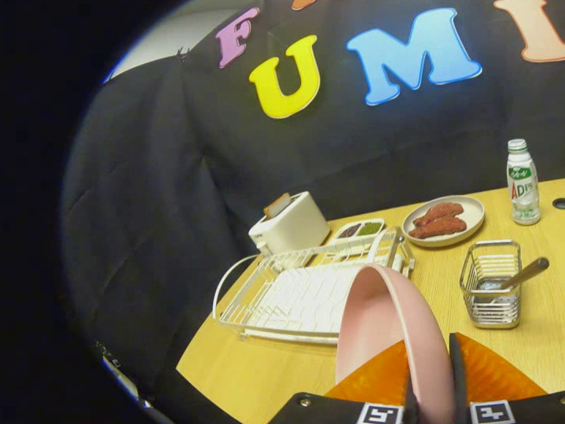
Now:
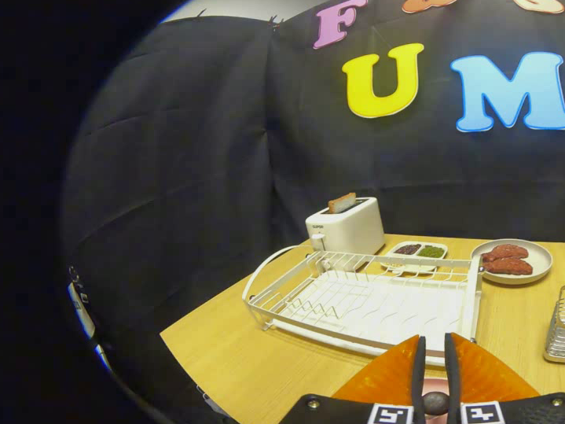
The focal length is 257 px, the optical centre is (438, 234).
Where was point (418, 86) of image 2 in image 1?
[320, 75]
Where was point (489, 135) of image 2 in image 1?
[399, 102]
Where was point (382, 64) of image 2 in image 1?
[283, 64]
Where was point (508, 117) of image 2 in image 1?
[413, 79]
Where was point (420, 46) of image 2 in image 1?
[313, 38]
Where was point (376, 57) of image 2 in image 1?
[276, 60]
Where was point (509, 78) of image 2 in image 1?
[405, 42]
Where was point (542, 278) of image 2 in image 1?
[476, 232]
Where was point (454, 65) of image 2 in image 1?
[350, 45]
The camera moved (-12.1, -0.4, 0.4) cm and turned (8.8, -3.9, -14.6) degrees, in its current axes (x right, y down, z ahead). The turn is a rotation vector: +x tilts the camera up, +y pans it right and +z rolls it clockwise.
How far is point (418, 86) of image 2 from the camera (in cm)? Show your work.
In image 1: (320, 75)
Lens distortion: too large to triangulate
Estimated depth ≈ 68.6 cm
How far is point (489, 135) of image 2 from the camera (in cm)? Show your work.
In image 1: (399, 102)
Lens distortion: too large to triangulate
Estimated depth ≈ 68.7 cm
